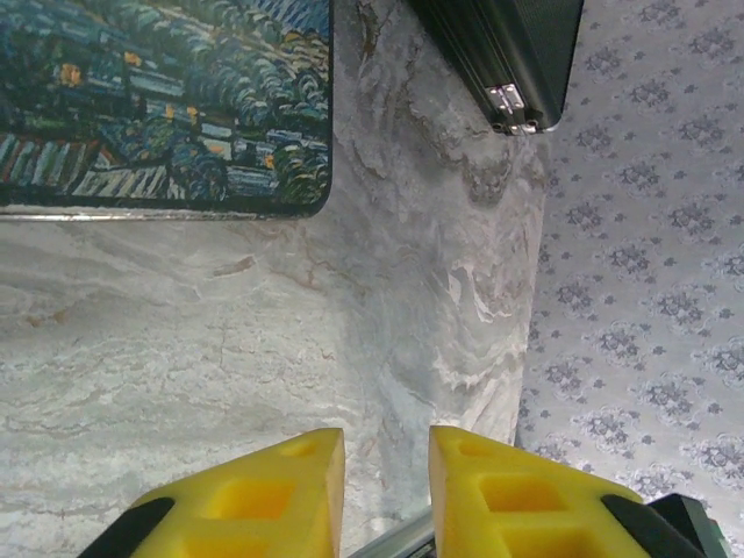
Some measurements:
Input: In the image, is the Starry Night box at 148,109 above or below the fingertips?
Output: above
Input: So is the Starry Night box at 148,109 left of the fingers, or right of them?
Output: left
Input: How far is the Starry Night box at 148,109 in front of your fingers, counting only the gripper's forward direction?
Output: 3.7 cm
